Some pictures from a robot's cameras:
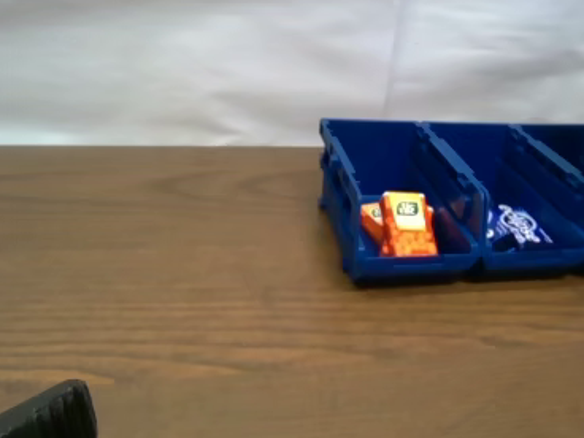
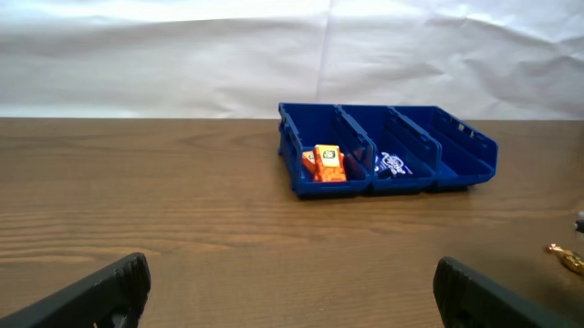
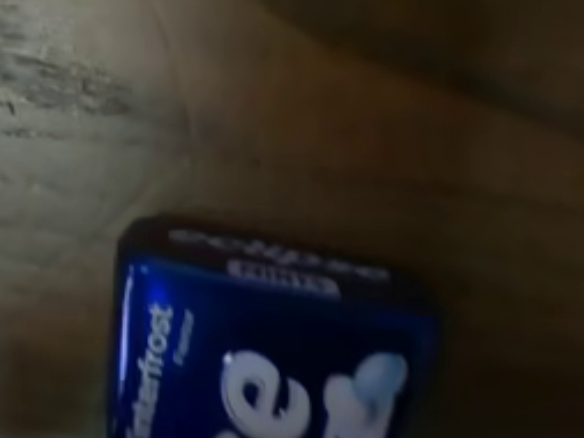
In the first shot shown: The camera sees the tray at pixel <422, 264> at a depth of 38.1 cm.
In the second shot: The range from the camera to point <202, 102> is 58.4 cm.
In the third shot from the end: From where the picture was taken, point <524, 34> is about 58.9 cm away.
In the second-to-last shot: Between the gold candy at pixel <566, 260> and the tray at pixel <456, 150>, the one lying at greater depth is the tray.
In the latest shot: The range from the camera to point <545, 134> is 10.8 cm.
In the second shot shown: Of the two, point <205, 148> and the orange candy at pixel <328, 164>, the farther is point <205, 148>.
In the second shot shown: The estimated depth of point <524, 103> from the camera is 73.8 cm.
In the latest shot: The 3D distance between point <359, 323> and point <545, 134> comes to 4.1 cm.
